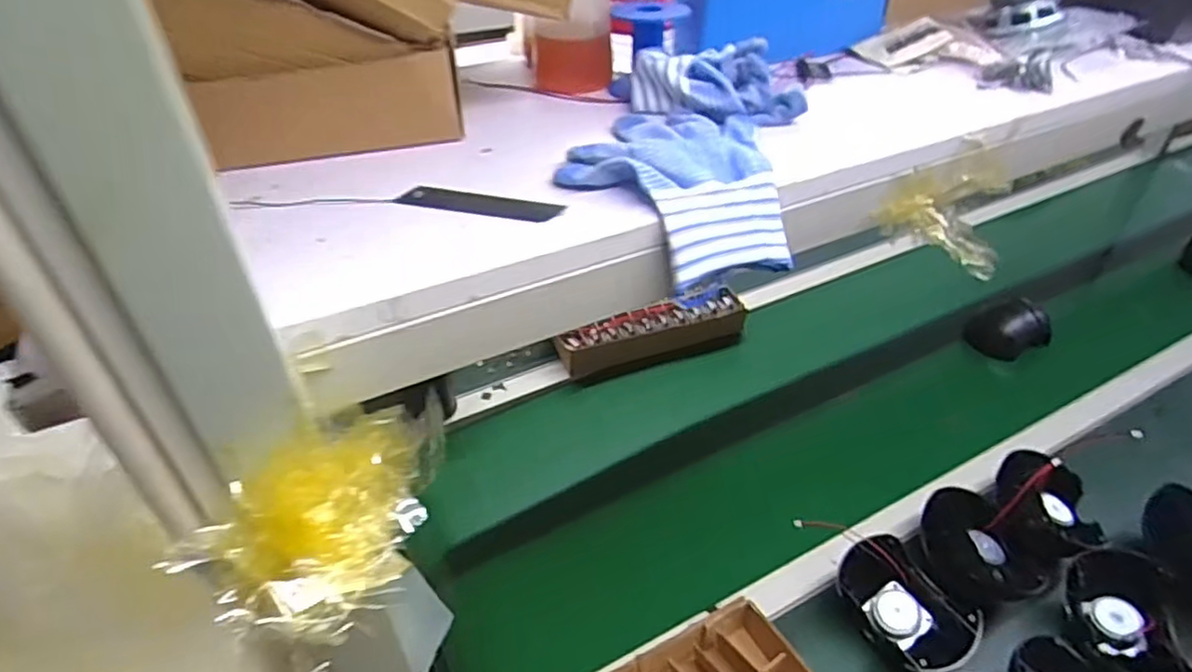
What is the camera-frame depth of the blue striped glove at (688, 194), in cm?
42.8
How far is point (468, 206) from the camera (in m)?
0.391
